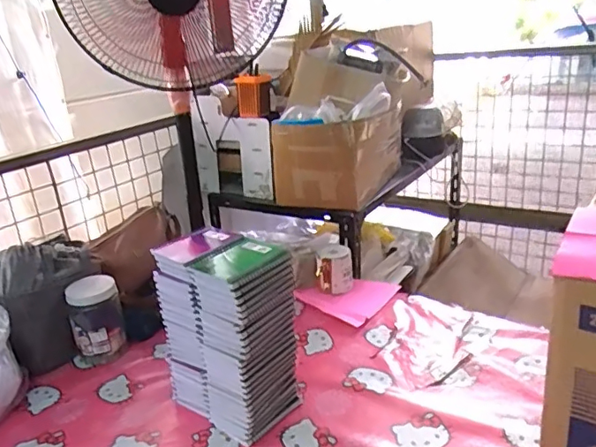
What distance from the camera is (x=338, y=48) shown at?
1.30 metres

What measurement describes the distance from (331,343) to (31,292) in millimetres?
580

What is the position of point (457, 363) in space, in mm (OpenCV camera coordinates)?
(284, 250, 964)

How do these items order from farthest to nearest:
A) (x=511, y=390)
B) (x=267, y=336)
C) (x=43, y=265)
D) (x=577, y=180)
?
(x=577, y=180) > (x=43, y=265) > (x=511, y=390) > (x=267, y=336)

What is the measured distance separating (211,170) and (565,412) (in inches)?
40.29

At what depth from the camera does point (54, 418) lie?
34.59 inches

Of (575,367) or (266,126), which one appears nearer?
(575,367)

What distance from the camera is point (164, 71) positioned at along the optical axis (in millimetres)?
1041

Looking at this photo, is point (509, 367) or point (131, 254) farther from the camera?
point (131, 254)

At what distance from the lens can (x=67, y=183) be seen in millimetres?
1188

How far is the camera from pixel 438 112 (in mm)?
1657

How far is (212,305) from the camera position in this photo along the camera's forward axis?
75.7 centimetres

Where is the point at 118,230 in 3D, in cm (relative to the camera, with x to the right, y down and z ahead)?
(-43.1, 1.6, 123.9)

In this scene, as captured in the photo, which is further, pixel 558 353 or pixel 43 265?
pixel 43 265

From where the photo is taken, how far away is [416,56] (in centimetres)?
175.6

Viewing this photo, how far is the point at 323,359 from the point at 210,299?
328 mm

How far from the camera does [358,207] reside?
1.25 m

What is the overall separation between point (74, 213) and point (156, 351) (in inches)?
16.31

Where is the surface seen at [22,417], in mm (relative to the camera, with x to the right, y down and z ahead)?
(-479, 337, 883)

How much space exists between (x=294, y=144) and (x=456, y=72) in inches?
36.39

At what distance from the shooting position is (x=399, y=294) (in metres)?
1.19

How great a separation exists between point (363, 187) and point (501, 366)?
483mm

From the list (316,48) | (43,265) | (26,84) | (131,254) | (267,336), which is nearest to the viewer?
(267,336)
